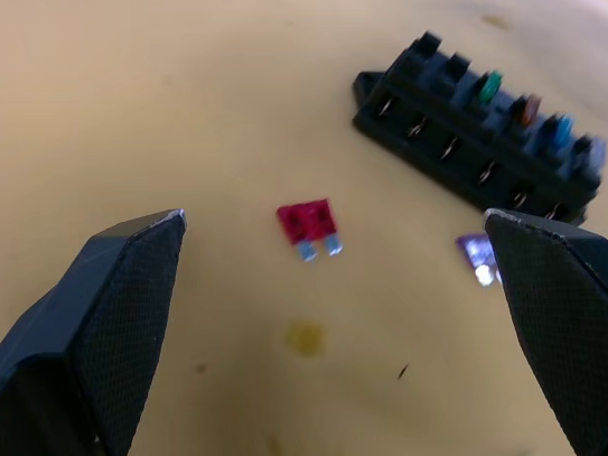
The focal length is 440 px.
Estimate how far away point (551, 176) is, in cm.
16.4
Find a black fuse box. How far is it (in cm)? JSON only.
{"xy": [423, 109], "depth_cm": 17.0}
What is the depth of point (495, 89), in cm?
17.1
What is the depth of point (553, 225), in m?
0.082
